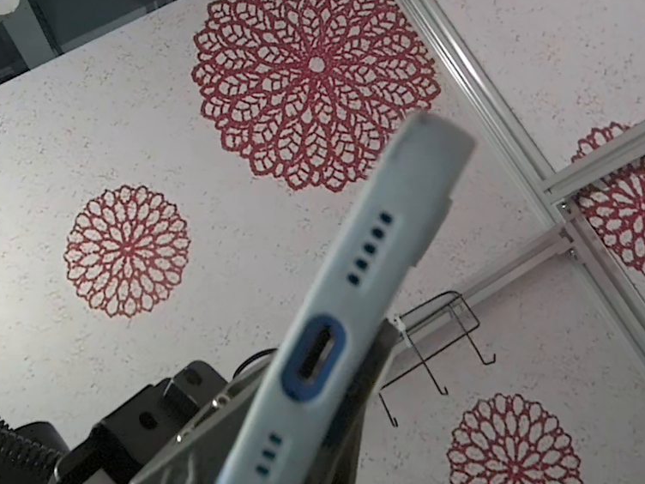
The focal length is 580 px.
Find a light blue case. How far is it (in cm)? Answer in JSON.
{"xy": [388, 229], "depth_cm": 7.7}
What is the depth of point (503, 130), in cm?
83.4
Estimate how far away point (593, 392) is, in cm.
75.2
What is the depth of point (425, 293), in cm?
78.0
